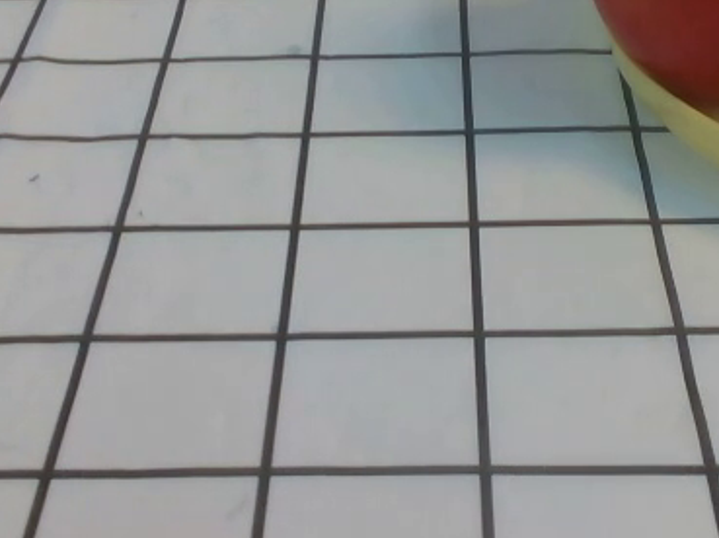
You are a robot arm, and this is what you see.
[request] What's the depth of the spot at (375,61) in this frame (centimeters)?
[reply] approximately 37.4 centimeters
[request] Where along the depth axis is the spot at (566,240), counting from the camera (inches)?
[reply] approximately 12.1 inches
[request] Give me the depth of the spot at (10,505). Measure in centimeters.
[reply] approximately 26.5 centimeters
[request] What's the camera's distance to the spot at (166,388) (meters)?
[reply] approximately 0.285 meters
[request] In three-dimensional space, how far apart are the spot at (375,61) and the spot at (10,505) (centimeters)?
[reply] approximately 18.0 centimeters
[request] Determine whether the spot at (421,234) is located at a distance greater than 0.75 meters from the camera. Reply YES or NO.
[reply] NO
